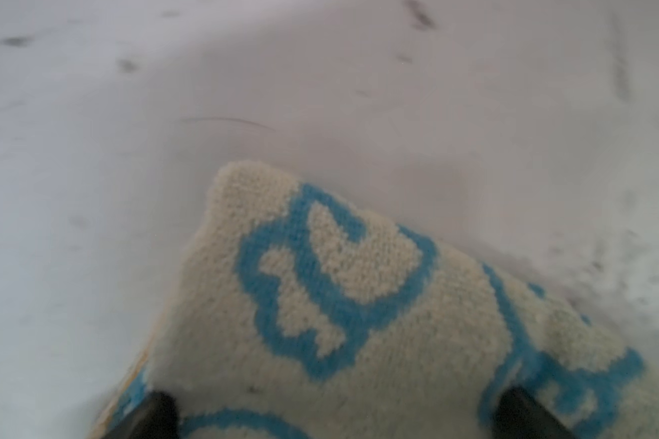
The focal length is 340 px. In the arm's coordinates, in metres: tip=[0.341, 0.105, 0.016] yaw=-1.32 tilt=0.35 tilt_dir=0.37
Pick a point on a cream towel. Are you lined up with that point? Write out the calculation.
Cream towel: at (353, 329)
Spot straight below the gripper: (339, 388)
Gap right in the image ≈ 0.004 m
Gap up in the image ≈ 0.022 m
Image right, in the arm's axes = (cos(yaw), sin(yaw)) = (cos(-1.32), sin(-1.32)) = (0.248, -0.969)
Image up, in the arm's axes = (-sin(yaw), cos(yaw)) = (0.969, 0.248)
Move = gap right · image right + gap up · image up = 0.004 · (0.248, -0.969) + 0.022 · (0.969, 0.248) = (0.022, 0.002) m
Goal = tip + move = (0.341, 0.105) + (0.022, 0.002) = (0.363, 0.107) m
Distance to move = √(0.022² + 0.002²) = 0.022 m
Lined up (within 0.02 m)? 0.022 ≥ 0.02, so no
